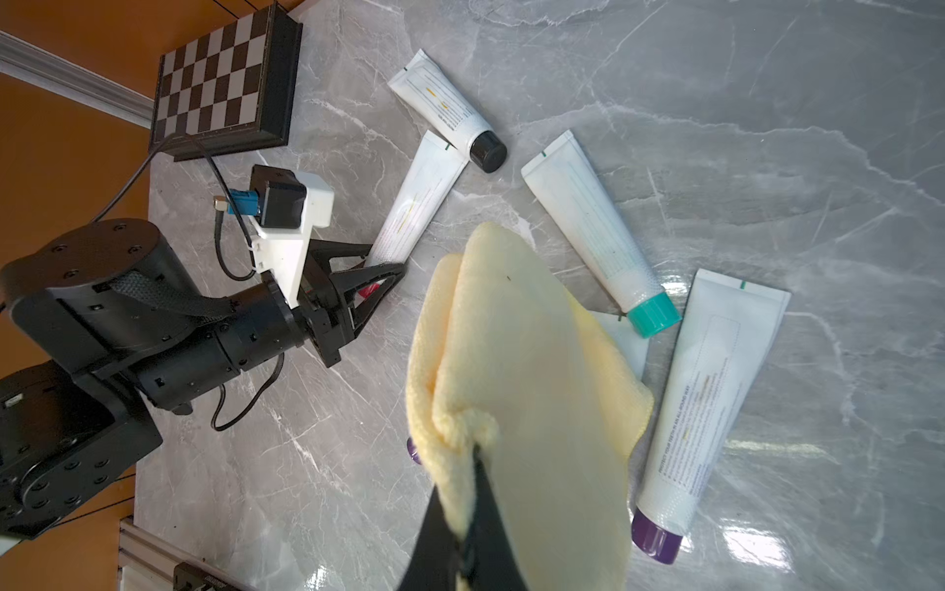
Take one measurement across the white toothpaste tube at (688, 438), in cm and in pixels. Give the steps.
True size ≈ 17.5 cm
Endpoints: (647, 554), (744, 281)
Size in pixels = √((744 − 647)² + (554 − 281)²) = 290 px
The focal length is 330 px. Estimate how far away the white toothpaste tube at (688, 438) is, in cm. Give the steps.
Depth = focal length × true size / size in pixels = 330 × 17.5 / 290 = 19.9 cm
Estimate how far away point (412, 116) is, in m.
0.36
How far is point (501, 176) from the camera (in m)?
0.30
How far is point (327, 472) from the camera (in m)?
0.38
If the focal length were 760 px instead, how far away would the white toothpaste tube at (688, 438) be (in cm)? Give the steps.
Depth = focal length × true size / size in pixels = 760 × 17.5 / 290 = 45.9 cm
